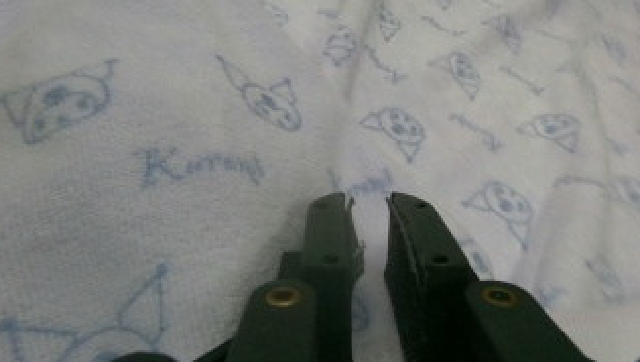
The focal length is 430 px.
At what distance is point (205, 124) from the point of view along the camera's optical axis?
0.445 ft

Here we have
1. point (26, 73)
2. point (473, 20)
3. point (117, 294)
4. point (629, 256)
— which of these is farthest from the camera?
point (473, 20)

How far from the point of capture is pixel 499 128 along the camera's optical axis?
0.676 feet

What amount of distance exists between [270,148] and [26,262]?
0.077 metres

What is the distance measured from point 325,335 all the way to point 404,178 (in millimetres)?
101

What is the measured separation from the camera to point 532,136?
0.208 m

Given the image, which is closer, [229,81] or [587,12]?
[229,81]

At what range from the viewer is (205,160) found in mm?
122

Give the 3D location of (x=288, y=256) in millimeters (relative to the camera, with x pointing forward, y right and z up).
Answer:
(94, -7, -17)

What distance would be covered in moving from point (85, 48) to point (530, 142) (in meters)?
0.191

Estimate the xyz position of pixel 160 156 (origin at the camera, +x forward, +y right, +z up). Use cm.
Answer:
(11.5, -4.3, 0.6)

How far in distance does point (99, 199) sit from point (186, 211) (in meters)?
0.019

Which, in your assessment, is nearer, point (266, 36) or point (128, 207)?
point (128, 207)

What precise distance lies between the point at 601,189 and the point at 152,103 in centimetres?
19.4

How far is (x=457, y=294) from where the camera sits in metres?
0.077

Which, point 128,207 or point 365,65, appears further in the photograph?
point 365,65

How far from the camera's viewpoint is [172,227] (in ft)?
0.325

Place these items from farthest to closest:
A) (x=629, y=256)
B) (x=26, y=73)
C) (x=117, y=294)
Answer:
(x=629, y=256) → (x=26, y=73) → (x=117, y=294)

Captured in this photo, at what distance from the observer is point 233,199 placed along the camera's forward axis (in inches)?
4.53

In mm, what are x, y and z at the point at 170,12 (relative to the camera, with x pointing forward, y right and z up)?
(178, -61, 68)

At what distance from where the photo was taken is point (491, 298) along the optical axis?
0.237ft

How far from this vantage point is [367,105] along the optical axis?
7.42 inches

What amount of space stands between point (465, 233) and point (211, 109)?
10.3cm
